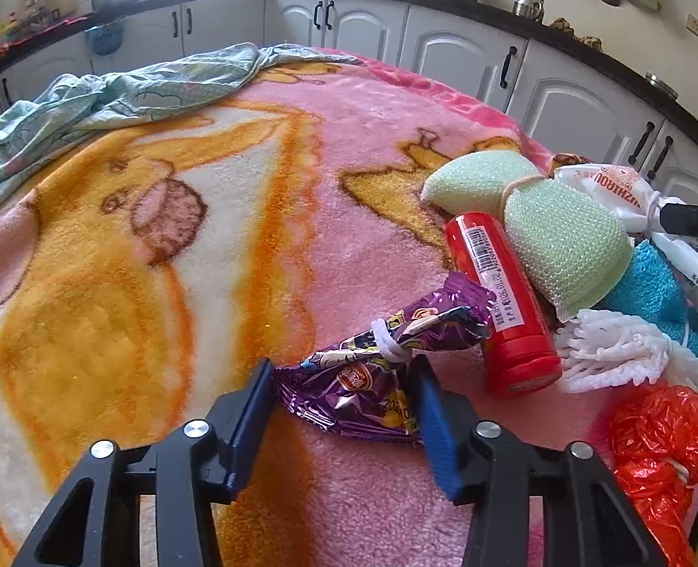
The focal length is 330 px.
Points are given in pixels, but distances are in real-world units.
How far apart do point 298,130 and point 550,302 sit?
22.6cm

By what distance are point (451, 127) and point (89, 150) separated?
349 mm

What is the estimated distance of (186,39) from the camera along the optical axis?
1.004 meters

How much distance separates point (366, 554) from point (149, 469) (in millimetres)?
74

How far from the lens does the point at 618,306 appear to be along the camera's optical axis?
146 mm

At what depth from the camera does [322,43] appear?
41.91 inches

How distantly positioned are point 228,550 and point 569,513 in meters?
0.100

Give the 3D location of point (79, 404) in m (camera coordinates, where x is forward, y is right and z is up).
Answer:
(0.096, -0.111, -0.050)

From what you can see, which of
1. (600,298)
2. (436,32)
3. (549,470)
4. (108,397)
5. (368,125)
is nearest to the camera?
(549,470)

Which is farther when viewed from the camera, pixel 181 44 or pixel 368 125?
pixel 181 44

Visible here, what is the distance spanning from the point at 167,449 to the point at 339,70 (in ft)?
1.589

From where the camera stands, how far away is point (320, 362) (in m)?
0.110

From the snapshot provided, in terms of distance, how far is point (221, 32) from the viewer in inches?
43.07

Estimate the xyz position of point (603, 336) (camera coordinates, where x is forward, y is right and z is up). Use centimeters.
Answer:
(11.2, 11.3, -2.3)

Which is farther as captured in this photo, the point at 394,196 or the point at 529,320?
the point at 394,196

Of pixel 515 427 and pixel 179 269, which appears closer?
pixel 515 427

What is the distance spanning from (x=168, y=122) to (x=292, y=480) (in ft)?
1.022

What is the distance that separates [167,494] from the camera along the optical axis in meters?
0.051

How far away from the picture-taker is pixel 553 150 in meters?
0.700

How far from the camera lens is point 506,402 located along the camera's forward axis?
12.4 centimetres

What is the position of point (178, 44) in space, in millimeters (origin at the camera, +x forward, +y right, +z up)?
(996, -718, 1037)

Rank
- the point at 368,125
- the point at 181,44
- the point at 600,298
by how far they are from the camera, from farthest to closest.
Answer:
the point at 181,44 > the point at 368,125 > the point at 600,298

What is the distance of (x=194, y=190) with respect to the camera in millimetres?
188
